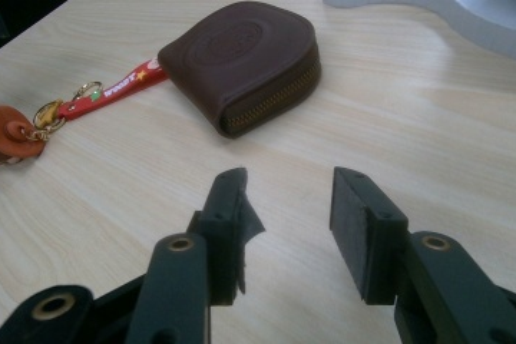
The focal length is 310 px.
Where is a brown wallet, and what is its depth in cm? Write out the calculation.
Location: (241, 63)
Opposite edges: (191, 100), (308, 22)
Apparent size = √((308 - 191)² + (100 - 22)²) = 141 px
True size ≈ 8.6 cm
Distance from the camera = focal length · true size / apparent size = 310 · 8.6 / 141 = 18.9 cm
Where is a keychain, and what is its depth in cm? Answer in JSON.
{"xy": [9, 139], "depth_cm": 22.7}
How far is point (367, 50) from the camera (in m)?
0.20
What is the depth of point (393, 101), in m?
0.17
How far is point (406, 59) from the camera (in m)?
0.19
